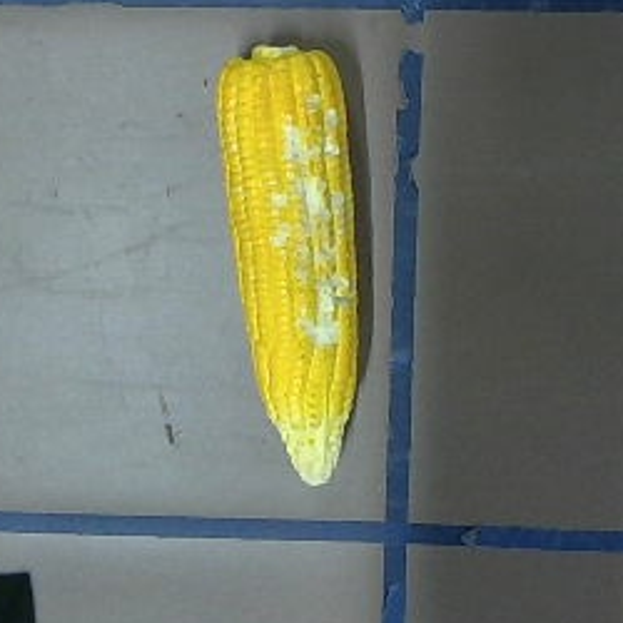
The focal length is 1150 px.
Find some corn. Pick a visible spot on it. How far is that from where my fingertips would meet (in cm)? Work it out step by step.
Where the fingertips would meet: at (377, 594), depth ≈ 16.0 cm
Corn: at (277, 100), depth ≈ 45.6 cm
Forward = object depth - fingertip depth = 45.6 - 16.0 = 29.6 cm
Right of the fingertips ≈ -1.8 cm
Down from the fingertips ≈ -8.8 cm
Straight-line distance = √(forward² + right² + down²) = √(29.6² + (-1.8)² + (-8.8)²) = 30.9 cm
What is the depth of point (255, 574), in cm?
52.9
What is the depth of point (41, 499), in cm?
52.8
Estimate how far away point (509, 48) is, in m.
0.480
